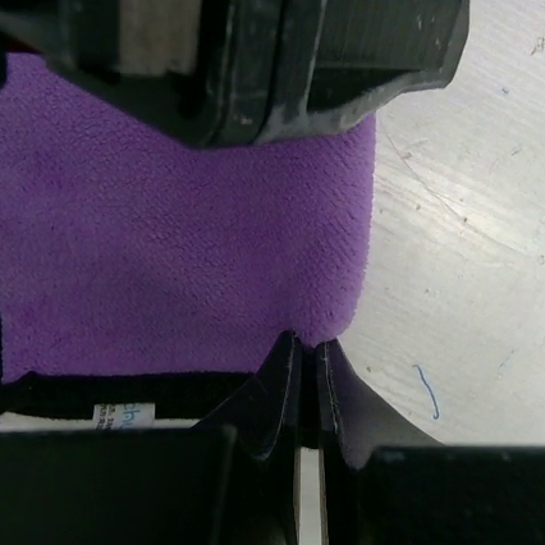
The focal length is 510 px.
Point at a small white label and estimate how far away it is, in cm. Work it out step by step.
Pixel: (109, 415)
Opposite edges: (94, 416), (154, 416)
Size in the image = 154 - 94 = 60 px
Real size ≈ 2.0 cm
Distance = focal length · real size / size in the image = 510 · 2.0 / 60 = 17.0 cm
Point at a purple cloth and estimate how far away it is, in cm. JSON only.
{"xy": [149, 255], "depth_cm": 15.6}
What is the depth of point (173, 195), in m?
0.15
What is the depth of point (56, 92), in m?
0.14
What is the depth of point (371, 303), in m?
0.19
